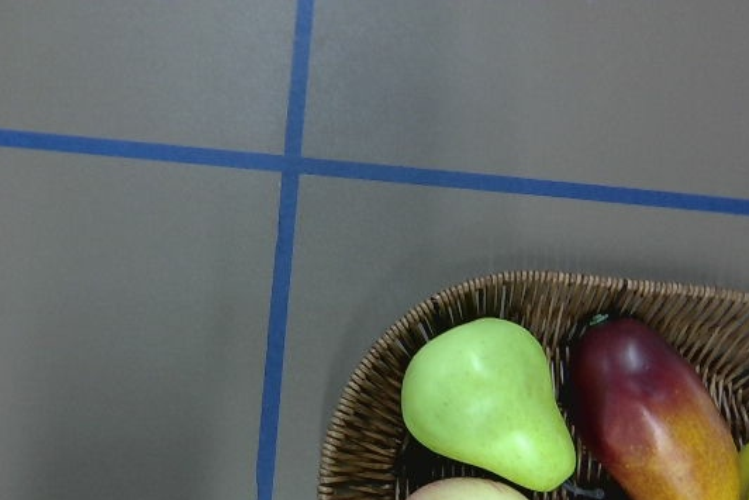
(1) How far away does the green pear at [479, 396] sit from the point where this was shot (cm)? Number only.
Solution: 29.9
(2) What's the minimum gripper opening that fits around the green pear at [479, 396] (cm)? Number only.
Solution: 6.9
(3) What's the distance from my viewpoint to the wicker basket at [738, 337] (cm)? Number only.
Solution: 33.9
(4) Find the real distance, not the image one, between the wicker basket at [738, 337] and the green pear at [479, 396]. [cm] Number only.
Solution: 15.1
